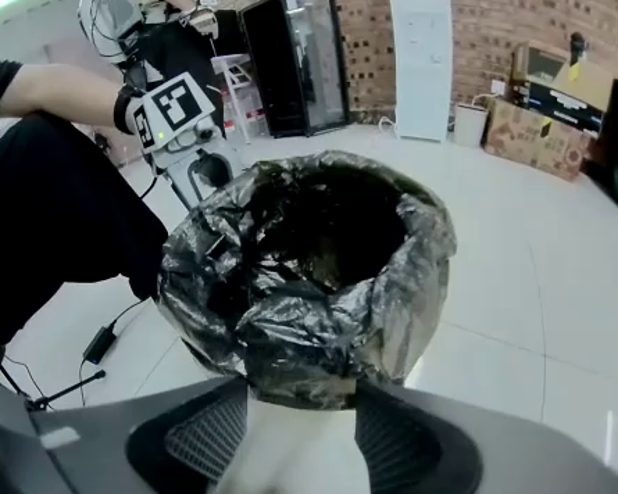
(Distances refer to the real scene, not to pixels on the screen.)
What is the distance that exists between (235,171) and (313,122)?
146.7cm

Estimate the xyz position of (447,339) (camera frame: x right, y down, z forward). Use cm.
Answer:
(28.7, 18.0, 35.8)

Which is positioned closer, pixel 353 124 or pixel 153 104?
pixel 153 104

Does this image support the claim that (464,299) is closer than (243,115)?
Yes

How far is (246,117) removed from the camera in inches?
69.45

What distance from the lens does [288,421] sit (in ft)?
0.956

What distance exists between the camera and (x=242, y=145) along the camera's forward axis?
1787mm

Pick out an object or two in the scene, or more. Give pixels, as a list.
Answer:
- wastebasket (310, 285)

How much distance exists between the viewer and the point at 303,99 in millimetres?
1386

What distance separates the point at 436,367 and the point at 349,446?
217 mm

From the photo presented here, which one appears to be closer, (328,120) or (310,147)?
(310,147)

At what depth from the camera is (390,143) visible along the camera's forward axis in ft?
3.962

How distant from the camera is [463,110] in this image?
3.252 feet

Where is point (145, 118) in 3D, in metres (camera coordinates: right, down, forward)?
(-0.189, -0.159, 0.193)

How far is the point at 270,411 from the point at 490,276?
1.988ft

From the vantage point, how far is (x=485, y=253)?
50.1cm

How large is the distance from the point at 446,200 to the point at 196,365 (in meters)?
0.934

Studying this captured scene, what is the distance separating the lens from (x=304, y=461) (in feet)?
0.777
